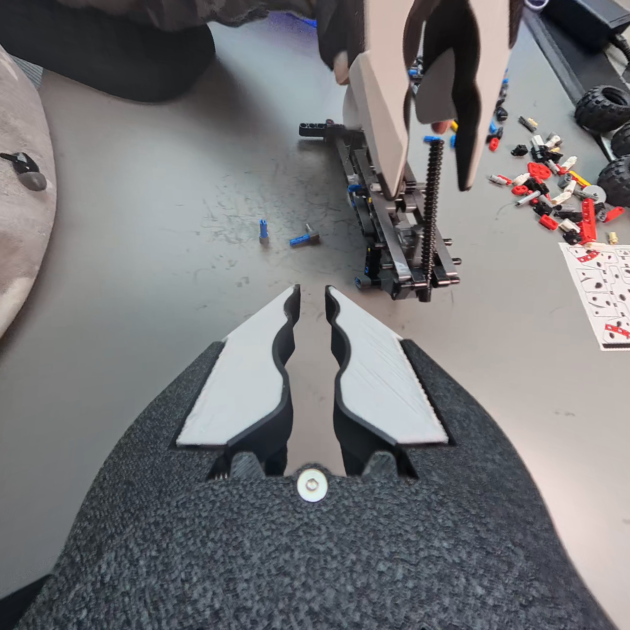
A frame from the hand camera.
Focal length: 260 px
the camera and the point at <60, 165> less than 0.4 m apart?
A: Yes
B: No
A: Yes
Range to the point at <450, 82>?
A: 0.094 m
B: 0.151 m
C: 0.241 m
B: 0.151 m
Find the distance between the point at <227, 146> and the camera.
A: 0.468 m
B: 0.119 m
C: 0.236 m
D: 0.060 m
C: 0.236 m
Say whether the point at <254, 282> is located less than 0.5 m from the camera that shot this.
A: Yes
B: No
A: Yes
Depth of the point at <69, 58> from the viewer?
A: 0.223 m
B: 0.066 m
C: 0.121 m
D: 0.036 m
A: 0.223 m
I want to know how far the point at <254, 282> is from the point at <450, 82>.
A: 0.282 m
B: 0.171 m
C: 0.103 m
B: 0.171 m
